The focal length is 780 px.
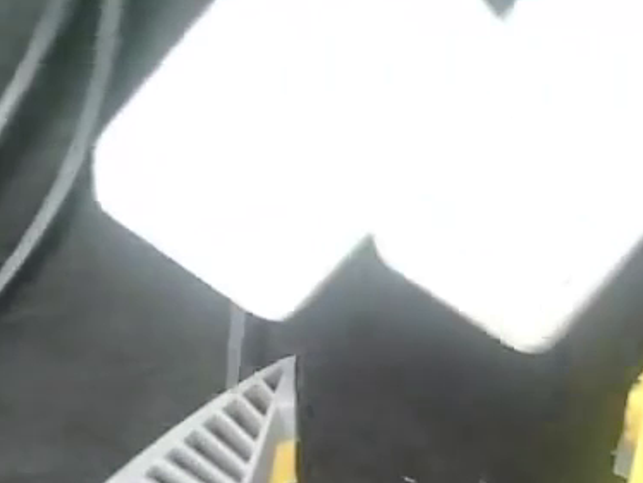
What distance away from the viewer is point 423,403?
0.455 ft

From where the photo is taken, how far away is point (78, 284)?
0.431 ft

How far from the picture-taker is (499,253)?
0.105 m

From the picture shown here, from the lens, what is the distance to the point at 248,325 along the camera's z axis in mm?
134

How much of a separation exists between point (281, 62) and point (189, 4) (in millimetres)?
26

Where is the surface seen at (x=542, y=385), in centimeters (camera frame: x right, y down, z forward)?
(4.0, 2.6, 13.7)

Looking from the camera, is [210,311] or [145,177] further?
[210,311]

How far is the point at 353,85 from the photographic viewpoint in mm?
99

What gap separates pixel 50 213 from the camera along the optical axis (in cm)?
12.7

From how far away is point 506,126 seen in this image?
0.101m

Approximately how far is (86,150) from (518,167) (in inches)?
2.57

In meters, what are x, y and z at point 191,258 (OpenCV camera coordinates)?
(-0.017, 0.002, 0.106)

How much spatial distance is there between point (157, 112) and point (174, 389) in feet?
0.182

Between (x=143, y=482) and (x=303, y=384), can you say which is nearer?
(x=143, y=482)

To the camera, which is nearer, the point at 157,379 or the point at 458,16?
the point at 458,16

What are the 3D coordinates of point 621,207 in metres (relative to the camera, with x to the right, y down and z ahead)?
(0.041, -0.005, 0.104)

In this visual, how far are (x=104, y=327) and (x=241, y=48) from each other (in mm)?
59

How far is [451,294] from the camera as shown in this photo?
10.8cm

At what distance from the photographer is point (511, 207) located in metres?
0.104
